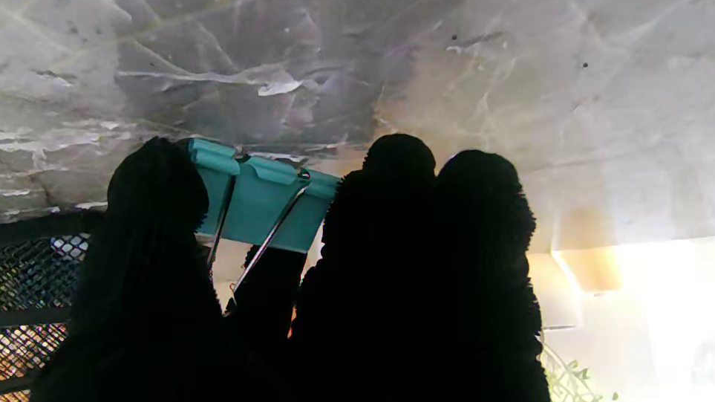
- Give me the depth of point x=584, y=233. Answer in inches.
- 13.6 inches
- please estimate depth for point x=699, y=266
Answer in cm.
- 43.3 centimeters
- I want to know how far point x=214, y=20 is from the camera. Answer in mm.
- 67 millimeters
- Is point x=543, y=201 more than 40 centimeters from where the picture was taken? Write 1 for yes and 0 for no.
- 0
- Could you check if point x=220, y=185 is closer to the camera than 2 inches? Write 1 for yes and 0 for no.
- 0
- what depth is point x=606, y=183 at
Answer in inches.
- 7.9 inches
